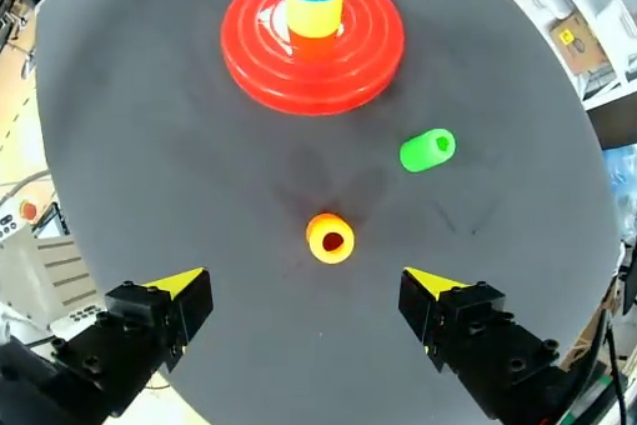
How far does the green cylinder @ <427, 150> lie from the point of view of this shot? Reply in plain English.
Looks like 17 cm.
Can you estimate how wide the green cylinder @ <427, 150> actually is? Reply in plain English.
Maybe 2 cm.
